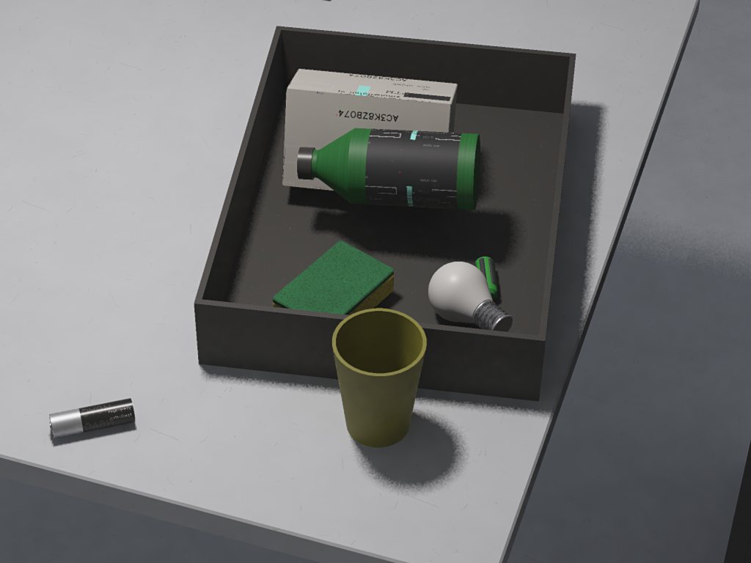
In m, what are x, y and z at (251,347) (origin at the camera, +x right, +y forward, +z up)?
(-0.108, 1.665, -0.057)

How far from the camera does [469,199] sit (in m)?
1.730

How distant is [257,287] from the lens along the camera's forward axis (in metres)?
1.755

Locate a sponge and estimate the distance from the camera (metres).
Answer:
[339, 283], 1.714 metres

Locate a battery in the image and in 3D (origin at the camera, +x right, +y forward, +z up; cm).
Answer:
[92,418], at (-23.9, 161.8, -11.5)

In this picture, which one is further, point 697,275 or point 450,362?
point 697,275

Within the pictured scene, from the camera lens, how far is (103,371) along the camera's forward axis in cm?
168.2

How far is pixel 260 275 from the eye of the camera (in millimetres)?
1767

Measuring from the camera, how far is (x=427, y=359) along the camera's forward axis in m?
1.645

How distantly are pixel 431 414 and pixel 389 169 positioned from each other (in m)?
0.231

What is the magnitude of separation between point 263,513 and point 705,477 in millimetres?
1132

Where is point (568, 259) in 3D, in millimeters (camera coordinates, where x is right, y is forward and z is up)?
(179, 1791, 21)

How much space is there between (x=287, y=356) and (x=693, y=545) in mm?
990

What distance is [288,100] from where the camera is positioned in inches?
70.37

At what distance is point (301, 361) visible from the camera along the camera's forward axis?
1.668 metres

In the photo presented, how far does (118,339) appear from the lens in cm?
171.0

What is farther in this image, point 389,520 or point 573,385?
point 573,385

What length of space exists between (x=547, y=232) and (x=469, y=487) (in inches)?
12.70

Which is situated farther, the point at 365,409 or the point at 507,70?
the point at 507,70
